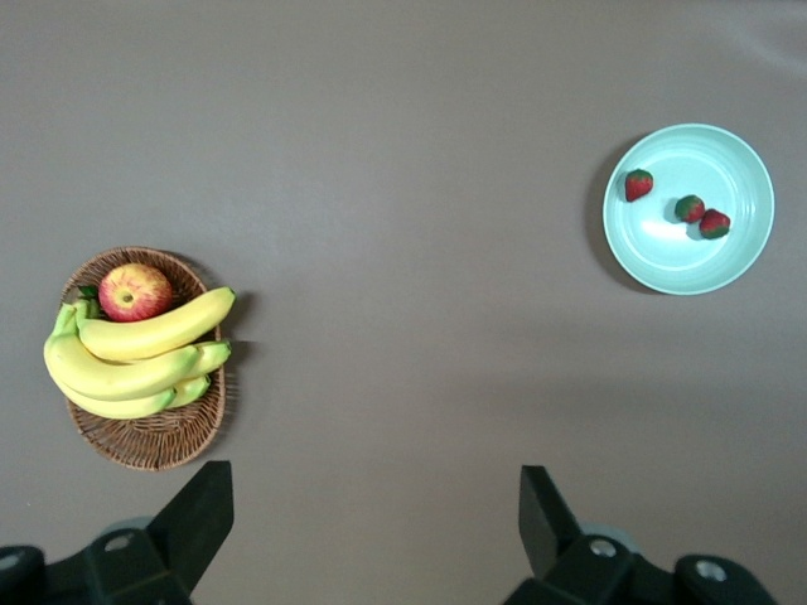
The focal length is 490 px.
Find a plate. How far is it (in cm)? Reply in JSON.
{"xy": [667, 260], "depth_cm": 59.1}
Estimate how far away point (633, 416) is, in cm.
61.5
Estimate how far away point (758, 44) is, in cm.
57.5
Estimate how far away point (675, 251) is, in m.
0.591
